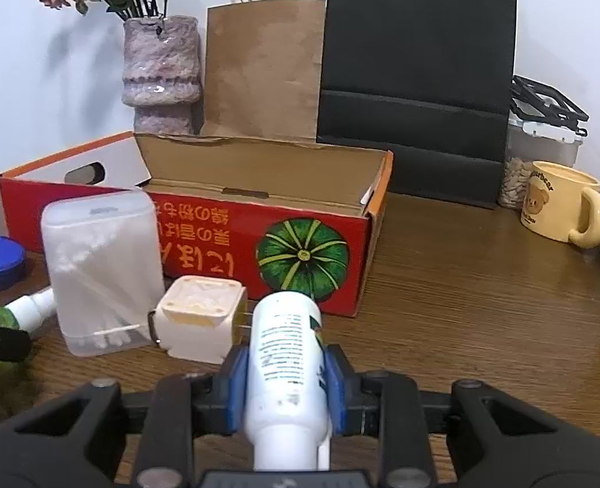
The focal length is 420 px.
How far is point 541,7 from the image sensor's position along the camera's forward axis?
1.627 feet

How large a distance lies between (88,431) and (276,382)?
0.065m

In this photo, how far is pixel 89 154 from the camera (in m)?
0.427

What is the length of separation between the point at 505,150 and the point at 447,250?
210 mm

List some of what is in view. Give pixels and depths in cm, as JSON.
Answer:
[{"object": "white bottle", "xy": [287, 356], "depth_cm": 13.0}, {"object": "red box", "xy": [192, 237], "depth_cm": 27.4}]

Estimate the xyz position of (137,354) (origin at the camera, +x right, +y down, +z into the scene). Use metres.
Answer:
(-0.092, 0.062, 0.222)

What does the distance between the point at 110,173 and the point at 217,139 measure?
0.133 m

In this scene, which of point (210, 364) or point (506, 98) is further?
point (506, 98)

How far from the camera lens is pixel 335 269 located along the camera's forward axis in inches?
10.18

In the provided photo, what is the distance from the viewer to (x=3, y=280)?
26.5 centimetres

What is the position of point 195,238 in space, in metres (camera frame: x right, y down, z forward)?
(-0.069, -0.004, 0.274)

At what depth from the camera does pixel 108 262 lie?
0.661 ft

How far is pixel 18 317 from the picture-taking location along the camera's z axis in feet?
0.668

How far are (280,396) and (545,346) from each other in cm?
21.9

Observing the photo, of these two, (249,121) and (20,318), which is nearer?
(20,318)

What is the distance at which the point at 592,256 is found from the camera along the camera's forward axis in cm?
39.7

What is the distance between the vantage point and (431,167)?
0.530 m
